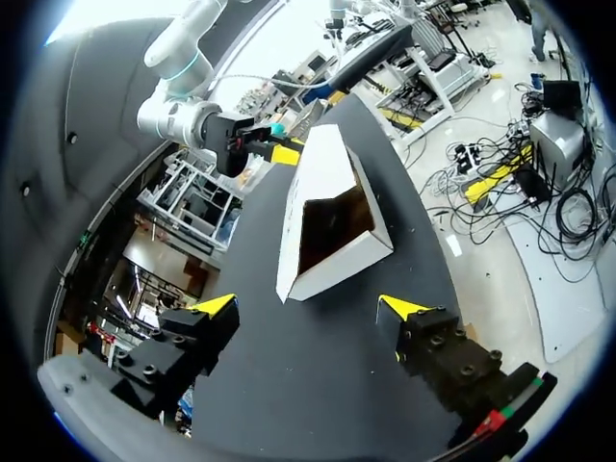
The spot at pixel <453, 215> and the spot at pixel <174, 252>: distance, in centimeters? Roughly is fine. Leave out the unit.

562

Range to the spot at pixel <460, 278>, in centimeters? Roughly is fine. Leave out the unit.

70

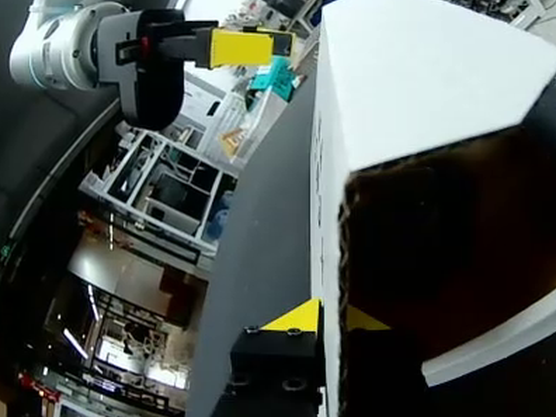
The spot at pixel <287, 97> and the spot at pixel <145, 2>: distance, in centimeters? Roughly is fine. Leave out the unit.

416

Range to the spot at pixel <204, 264>, in centimeters? Roughly is fine. Leave out the unit.

343

